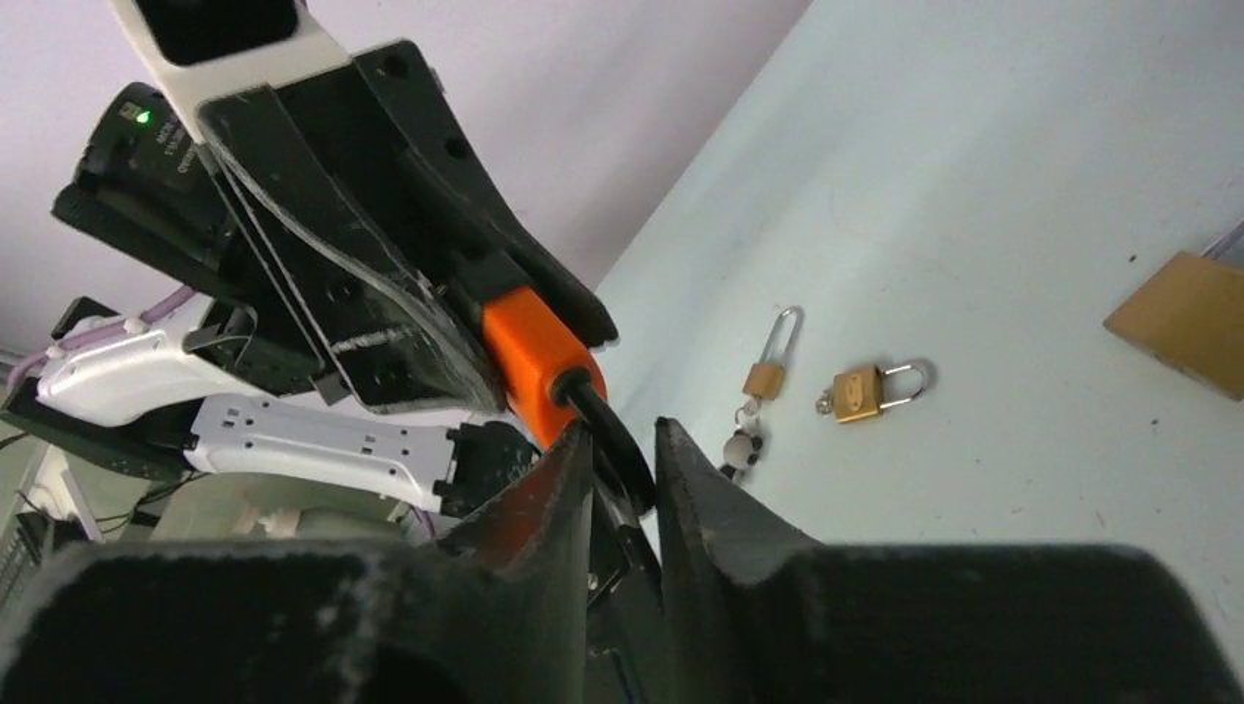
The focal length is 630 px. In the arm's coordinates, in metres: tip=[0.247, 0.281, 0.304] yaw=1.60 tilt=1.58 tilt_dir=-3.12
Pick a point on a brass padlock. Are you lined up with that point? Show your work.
Brass padlock: pixel (1181, 316)
Going straight down, the gripper lands at: (624, 426)
Offset right in the image ≈ 0.120 m
Offset up in the image ≈ 0.128 m
Image right, in the arm's axes = (cos(yaw), sin(yaw)) = (cos(1.60), sin(1.60)) = (-0.029, 1.000)
Image up, in the arm's axes = (-sin(yaw), cos(yaw)) = (-1.000, -0.029)
Move = offset right * image right + offset up * image up = 0.120 * (-0.029, 1.000) + 0.128 * (-1.000, -0.029) = (-0.131, 0.116) m
Goal = tip + move = (0.247, 0.281) + (-0.131, 0.116) = (0.116, 0.397) m
Length of the move = sqrt((-0.131)^2 + 0.116^2) = 0.175 m
Lined up (within 0.02 m)? 0.175 >= 0.02, so no
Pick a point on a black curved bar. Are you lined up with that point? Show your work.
Black curved bar: pixel (622, 456)
Going straight down, the gripper lands at: (624, 426)
Offset right in the image ≈ 0.007 m
Offset up in the image ≈ -0.014 m
Image right, in the arm's axes = (cos(yaw), sin(yaw)) = (cos(1.60), sin(1.60)) = (-0.029, 1.000)
Image up, in the arm's axes = (-sin(yaw), cos(yaw)) = (-1.000, -0.029)
Move = offset right * image right + offset up * image up = 0.007 * (-0.029, 1.000) + (-0.014) * (-1.000, -0.029) = (0.014, 0.007) m
Goal = tip + move = (0.247, 0.281) + (0.014, 0.007) = (0.261, 0.288) m
Length of the move = sqrt(0.014^2 + 0.007^2) = 0.016 m
Lined up (within 0.02 m)? 0.016 < 0.02, so yes
